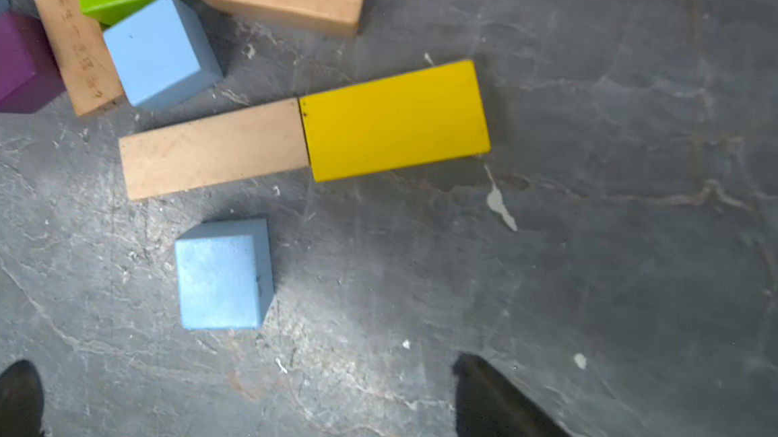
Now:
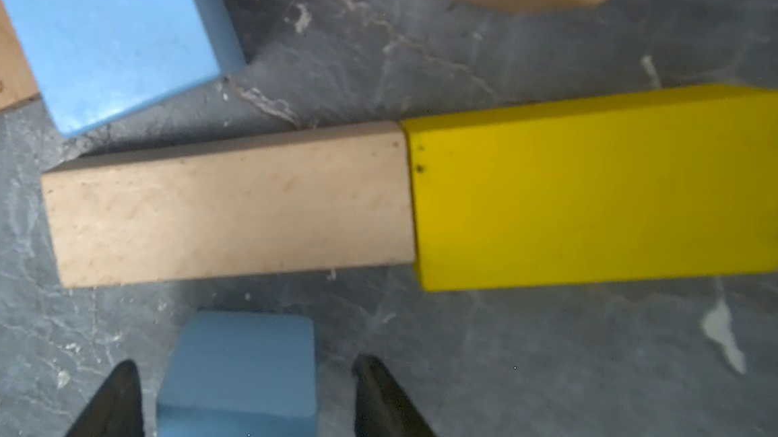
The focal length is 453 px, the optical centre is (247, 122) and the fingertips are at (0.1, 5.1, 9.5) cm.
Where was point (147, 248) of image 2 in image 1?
[173, 172]
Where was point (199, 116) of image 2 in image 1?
[200, 108]
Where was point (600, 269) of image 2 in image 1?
[400, 158]
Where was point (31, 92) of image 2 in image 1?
[115, 95]
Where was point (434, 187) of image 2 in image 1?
[313, 123]
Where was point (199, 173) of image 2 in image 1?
[198, 128]
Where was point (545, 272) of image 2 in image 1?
[372, 163]
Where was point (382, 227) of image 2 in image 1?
[290, 148]
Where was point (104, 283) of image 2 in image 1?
[150, 195]
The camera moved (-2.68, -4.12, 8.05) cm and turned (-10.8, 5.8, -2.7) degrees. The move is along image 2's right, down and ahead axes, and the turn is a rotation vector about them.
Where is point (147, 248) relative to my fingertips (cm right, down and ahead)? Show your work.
In image 1: (173, 172)
Lens distortion: small
With the camera's turn undone = (173, 172) rotated by (10.8, -5.8, 2.7) degrees = (125, 82)
Parallax in y = 82 − 248 = -166 px
Pixels from centre = 82 − 122 = -40 px
Depth = (focal length × move down − pixels from centre × move ahead) / parallax = (453 × (-4.12) − (-40) × 8.05) / (-166) = (-1866.36 − (-322)) / (-166) = -1544.36 / (-166) = 9.3 cm
Right of the camera ≈ -2.0 cm
Down from the camera ≈ 2.4 cm
Offset = (right, down, depth) − fingertips = (-2.0, 2.4, 9.3) − (0.1, 5.1, 9.5) = (-2.1, -2.7, -0.2) cm
Between the fingers? no
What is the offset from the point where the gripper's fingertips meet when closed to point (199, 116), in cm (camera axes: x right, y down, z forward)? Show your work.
In image 1: (200, 108)
Lens distortion: small
With the camera's turn undone = (200, 108) rotated by (10.8, -5.8, 2.7) degrees = (154, 17)
Parallax in y = 17 − 116 = -99 px
Pixels from centre = 17 − 122 = -105 px
Depth = (focal length × move down − pixels from centre × move ahead) / parallax = (453 × (-4.12) − (-105) × 8.05) / (-99) = (-1866.36 − (-845.25)) / (-99) = -1021.11 / (-99) = 10.3 cm
Right of the camera = (x − centre x) × depth / focal length = (199 − 247) × 10.3 / 453 = -1.1 cm
Down from the camera = (y − centre y) × depth / focal length = (116 − 122) × 10.3 / 453 = -0.1 cm
Offset = (right, down, depth) − fingertips = (-1.1, -0.1, 10.3) − (0.1, 5.1, 9.5) = (-1.2, -5.2, 0.8) cm
Between the fingers? no
